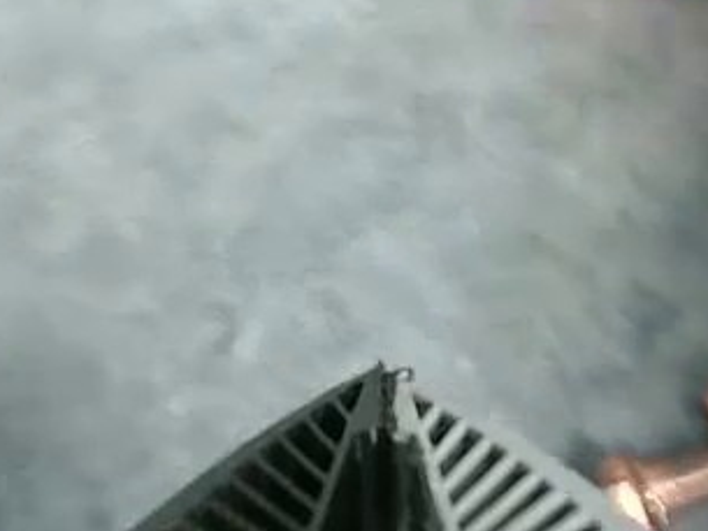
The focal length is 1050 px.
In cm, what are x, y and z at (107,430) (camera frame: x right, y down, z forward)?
(-5.3, 3.5, 23.4)

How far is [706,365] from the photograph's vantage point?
0.220m

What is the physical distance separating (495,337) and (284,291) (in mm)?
49

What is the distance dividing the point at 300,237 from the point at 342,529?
13.6 cm

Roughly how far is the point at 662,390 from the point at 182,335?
106 mm

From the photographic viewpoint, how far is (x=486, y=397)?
0.737ft

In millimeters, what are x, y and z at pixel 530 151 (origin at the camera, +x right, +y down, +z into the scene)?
(41, -26, 240)

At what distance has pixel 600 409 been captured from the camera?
8.69 inches

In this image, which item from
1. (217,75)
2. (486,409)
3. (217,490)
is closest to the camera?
(217,490)

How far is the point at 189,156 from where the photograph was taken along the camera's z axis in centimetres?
25.1

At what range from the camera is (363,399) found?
0.397 ft

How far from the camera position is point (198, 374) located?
235 millimetres

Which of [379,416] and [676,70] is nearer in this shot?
[379,416]

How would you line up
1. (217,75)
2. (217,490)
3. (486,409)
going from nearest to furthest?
(217,490)
(486,409)
(217,75)

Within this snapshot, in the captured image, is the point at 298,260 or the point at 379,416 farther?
the point at 298,260

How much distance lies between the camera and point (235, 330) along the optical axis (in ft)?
0.776

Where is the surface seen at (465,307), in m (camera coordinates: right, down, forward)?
(0.025, 0.009, 0.231)

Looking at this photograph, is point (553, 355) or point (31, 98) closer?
point (553, 355)

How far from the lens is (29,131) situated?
0.259 meters

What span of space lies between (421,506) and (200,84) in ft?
0.554

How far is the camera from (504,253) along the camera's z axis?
233 mm

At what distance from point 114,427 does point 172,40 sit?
0.094 meters
